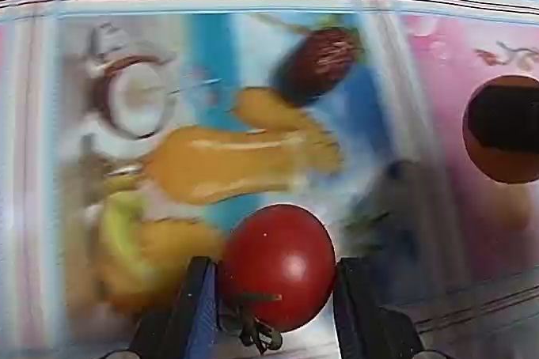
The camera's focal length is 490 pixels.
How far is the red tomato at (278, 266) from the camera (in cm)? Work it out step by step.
Actual span ≈ 2.8 cm
Edges: (254, 313), (307, 211)
Apparent span = √((307 - 254)² + (313 - 211)²) = 115 px
Depth = focal length × actual span / apparent span = 490 × 2.8 / 115 = 11.9 cm
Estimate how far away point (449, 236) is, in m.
0.176
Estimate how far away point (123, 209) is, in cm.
15.3
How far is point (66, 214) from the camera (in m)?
0.148
